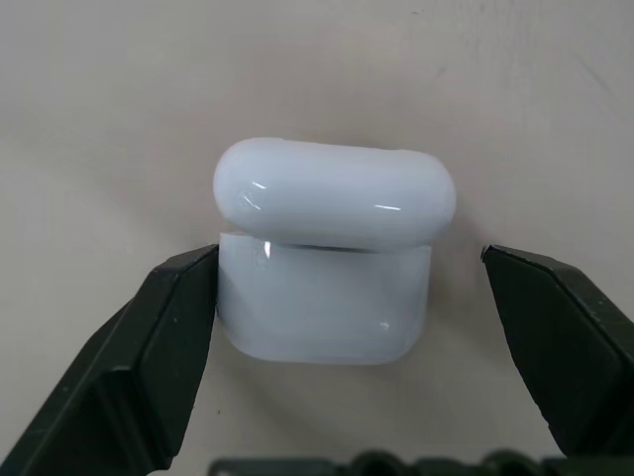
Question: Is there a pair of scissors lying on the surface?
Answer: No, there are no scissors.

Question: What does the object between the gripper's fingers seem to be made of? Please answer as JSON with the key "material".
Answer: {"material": "plastic"}

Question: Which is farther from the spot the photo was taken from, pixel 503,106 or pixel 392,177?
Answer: pixel 503,106

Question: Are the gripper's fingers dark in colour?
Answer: Yes, they're dark.

